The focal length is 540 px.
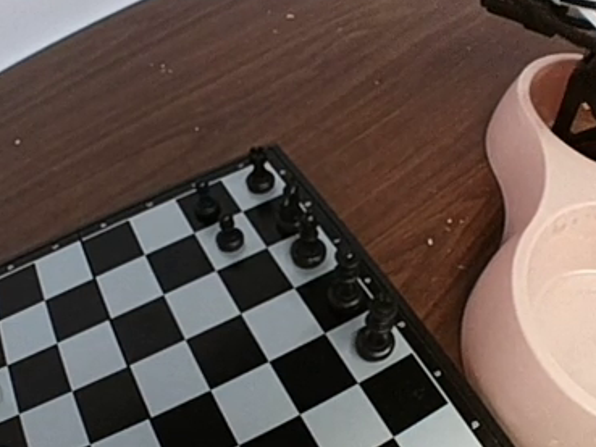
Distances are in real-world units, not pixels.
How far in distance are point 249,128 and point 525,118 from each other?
196 mm

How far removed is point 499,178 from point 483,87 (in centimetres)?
11.1

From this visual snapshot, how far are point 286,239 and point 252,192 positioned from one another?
0.04 meters

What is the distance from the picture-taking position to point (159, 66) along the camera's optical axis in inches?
18.14

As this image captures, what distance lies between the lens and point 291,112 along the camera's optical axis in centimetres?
40.9

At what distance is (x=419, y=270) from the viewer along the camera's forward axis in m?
0.31

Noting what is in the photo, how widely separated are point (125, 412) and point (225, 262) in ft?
0.33

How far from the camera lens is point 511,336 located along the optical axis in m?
0.24

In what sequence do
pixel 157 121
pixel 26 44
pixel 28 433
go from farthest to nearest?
pixel 26 44
pixel 157 121
pixel 28 433

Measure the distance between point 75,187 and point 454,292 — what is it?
26.5cm

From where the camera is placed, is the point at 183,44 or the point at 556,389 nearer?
the point at 556,389

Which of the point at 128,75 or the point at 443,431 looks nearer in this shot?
the point at 443,431

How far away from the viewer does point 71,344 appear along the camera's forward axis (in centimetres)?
26.6

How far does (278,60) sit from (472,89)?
166 millimetres

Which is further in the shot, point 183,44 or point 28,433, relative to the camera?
point 183,44

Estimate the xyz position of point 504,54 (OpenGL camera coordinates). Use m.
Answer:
(0.191, 0.153, -0.458)

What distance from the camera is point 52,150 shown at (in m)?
0.39

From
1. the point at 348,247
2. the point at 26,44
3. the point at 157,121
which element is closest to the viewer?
the point at 348,247

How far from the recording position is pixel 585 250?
27.7cm

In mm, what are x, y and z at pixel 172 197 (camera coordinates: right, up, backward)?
(-79, 16, -334)

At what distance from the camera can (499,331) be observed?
0.25 m

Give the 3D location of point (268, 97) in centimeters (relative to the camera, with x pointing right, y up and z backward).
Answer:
(-2.2, 9.9, -42.1)

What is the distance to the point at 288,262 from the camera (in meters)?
0.30
